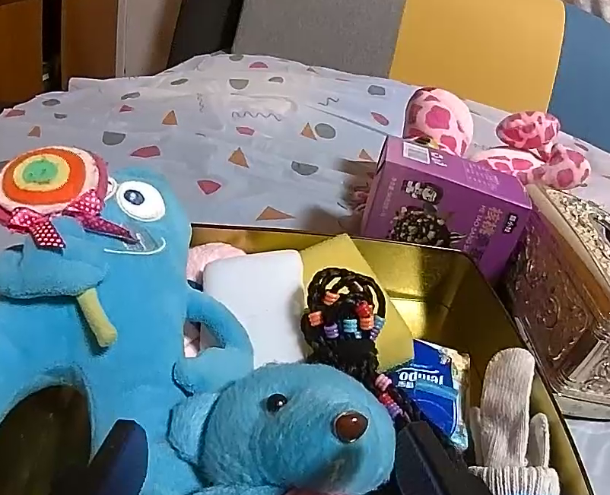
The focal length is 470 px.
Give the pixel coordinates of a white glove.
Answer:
[510, 428]

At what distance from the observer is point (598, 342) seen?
9.78 inches

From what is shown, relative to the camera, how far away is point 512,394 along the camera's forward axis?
0.224 m

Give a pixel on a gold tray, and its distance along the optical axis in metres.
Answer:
(507, 336), 0.277 metres

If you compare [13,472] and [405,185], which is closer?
[13,472]

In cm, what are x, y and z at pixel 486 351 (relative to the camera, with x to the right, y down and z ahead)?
(12.6, 6.9, 30.0)

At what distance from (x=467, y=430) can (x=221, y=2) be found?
1174 millimetres

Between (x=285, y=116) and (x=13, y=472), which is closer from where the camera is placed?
(x=13, y=472)

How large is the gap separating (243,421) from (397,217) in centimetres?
23.1

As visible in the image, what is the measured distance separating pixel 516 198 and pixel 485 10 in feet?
2.754

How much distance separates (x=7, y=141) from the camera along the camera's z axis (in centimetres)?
51.0

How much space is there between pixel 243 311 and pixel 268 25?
0.980m

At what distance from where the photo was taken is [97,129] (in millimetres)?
555

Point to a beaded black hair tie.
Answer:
(343,322)

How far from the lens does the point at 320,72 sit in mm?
913

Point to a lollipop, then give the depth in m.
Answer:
[92, 322], 0.166 m

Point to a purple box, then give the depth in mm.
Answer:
(442,207), 335 mm

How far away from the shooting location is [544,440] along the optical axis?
20.5 cm

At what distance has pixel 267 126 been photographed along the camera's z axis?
0.616m

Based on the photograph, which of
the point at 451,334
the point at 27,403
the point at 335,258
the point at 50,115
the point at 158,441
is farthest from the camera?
the point at 50,115

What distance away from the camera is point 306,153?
0.562 meters

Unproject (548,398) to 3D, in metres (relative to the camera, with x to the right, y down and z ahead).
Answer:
(0.139, 0.080, 0.227)

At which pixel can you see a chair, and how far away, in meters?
(465, 25), 0.949 meters
